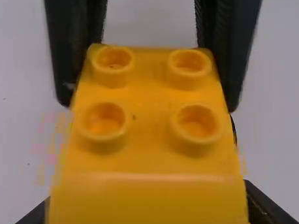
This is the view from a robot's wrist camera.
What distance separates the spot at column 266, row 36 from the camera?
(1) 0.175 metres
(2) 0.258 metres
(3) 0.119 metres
1
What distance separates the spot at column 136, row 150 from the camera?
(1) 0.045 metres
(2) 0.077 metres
1
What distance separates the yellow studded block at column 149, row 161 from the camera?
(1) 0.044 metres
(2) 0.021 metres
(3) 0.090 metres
1
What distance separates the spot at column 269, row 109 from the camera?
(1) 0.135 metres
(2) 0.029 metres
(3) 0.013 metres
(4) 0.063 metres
1
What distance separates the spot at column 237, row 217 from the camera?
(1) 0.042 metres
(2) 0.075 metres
1
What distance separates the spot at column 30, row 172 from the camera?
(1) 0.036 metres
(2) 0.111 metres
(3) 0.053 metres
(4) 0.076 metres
2
